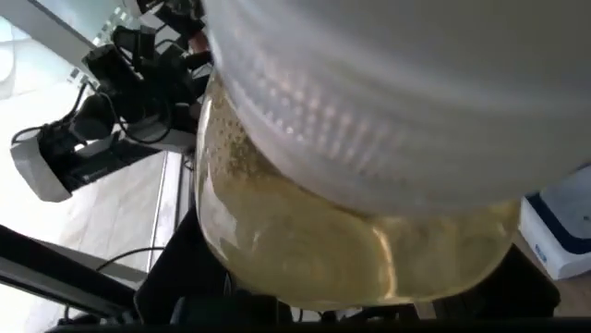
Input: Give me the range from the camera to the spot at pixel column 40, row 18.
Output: 2.315 meters.
